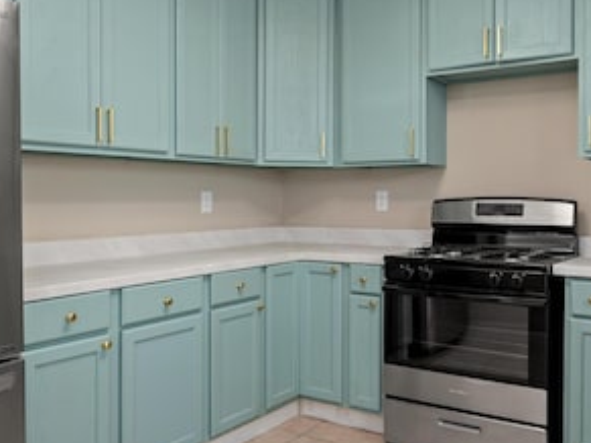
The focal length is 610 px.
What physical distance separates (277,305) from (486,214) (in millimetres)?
1208

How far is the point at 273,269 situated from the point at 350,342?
1.81ft

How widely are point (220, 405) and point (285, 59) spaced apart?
1895 mm

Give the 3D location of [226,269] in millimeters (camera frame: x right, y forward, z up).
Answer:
(-308, 2890, -215)

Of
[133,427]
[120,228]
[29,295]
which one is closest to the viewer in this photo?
[29,295]

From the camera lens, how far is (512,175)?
3229 millimetres

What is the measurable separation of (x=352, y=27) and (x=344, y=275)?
4.64 ft

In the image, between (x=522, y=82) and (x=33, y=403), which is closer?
(x=33, y=403)

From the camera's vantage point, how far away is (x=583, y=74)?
2.71m

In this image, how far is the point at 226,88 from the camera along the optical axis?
3.28 meters

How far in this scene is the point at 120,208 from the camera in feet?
10.2

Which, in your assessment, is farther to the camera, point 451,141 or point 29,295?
point 451,141

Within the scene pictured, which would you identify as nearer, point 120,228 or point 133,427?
point 133,427

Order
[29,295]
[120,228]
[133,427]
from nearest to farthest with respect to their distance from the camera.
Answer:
[29,295] → [133,427] → [120,228]

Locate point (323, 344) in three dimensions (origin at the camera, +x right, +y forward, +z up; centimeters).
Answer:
(16, 329, -65)

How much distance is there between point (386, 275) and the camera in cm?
299

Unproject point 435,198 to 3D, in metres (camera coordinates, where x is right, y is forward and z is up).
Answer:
(0.83, 3.51, 0.14)

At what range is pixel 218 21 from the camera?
3.22 m

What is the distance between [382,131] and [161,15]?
1308mm

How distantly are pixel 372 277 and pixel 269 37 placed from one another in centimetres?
149

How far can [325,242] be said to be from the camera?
3.94 m

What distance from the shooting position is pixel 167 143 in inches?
117

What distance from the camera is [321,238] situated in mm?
3984
